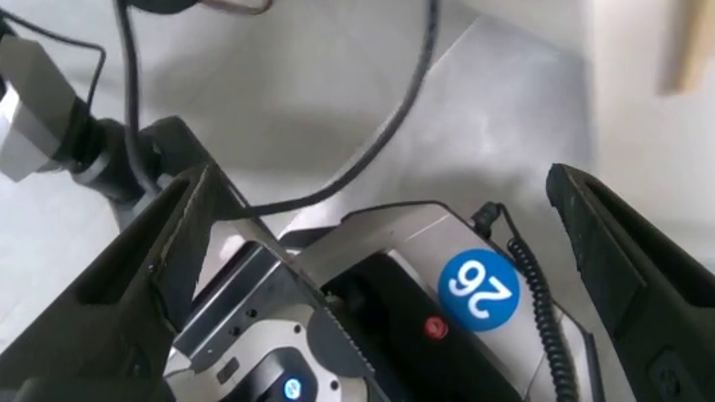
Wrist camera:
Using depth, how far is the surface at 360,389 from the floor near 327,93? A rough figure will do. Reply in plain English.

A string stretched from the surface at 360,389 to the floor near 327,93 would measure 0.59 metres.

Using depth, how far is the surface at 321,379 from the surface at 376,107? A rough figure will do. Reply in plain English.

A string stretched from the surface at 321,379 to the surface at 376,107 would measure 0.65 metres.

Using depth, how far is the surface at 117,168 from the surface at 258,255? A rough figure will do. Reply in plain English.

A string stretched from the surface at 117,168 to the surface at 258,255 would measure 0.19 metres.

Using depth, how far is the surface at 437,180 from the surface at 433,353? A rough figure will do. Reply in plain English.

A string stretched from the surface at 437,180 to the surface at 433,353 would measure 0.39 metres.

please estimate depth for the surface at 117,168
A rough figure will do. Reply in plain English.

From the look of it, the surface at 117,168 is 0.48 metres from the camera.

Where along the depth axis is the floor near 327,93, counting from the camera? A rough figure will do. Reply in plain English.

Measured from the camera, the floor near 327,93 is 0.82 metres away.

Depth ordering question: the surface at 360,389 in front of the surface at 437,180 relative to the camera? Reply YES or NO.

YES.

